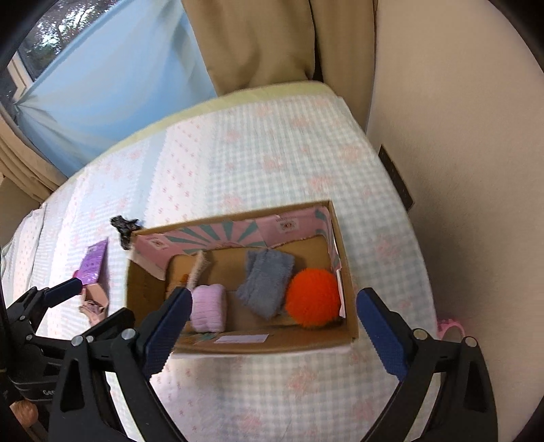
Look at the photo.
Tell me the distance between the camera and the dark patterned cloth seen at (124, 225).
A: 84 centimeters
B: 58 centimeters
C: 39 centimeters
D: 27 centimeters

C

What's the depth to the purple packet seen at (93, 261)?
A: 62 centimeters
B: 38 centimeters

B

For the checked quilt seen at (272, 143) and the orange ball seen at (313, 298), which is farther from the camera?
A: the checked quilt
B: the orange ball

A

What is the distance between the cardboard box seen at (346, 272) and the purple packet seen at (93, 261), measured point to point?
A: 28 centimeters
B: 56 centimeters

B

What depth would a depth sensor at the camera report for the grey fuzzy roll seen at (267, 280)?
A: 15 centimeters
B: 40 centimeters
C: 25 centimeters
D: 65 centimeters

C

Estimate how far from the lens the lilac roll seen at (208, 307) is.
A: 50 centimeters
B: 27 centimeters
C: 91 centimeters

B

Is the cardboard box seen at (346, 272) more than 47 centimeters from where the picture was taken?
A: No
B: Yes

A

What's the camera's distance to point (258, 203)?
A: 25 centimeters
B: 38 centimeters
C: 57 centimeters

B

